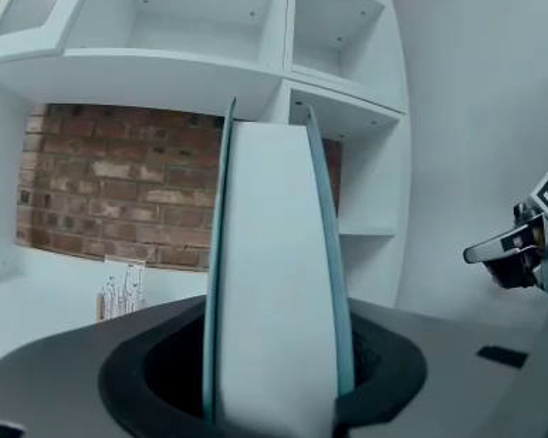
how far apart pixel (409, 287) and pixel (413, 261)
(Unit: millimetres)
about 96 millimetres

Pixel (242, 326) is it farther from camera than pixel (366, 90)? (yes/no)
no

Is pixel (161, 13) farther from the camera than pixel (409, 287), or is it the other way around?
pixel (409, 287)

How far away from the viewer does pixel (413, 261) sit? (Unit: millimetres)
about 712 millimetres

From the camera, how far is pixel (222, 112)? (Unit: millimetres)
about 502 millimetres

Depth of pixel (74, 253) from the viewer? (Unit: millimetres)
about 511 millimetres

